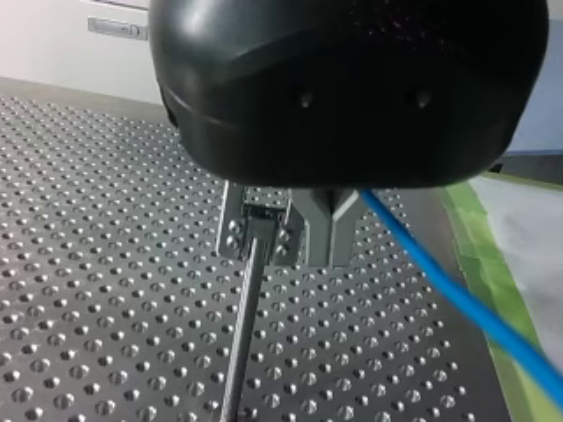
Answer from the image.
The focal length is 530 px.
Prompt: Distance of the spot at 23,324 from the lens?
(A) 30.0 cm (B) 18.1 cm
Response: A

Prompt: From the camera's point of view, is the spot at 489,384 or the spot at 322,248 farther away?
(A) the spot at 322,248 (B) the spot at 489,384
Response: B

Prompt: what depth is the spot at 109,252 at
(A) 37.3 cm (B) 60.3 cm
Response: A

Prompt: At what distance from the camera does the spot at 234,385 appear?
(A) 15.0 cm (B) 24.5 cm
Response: B

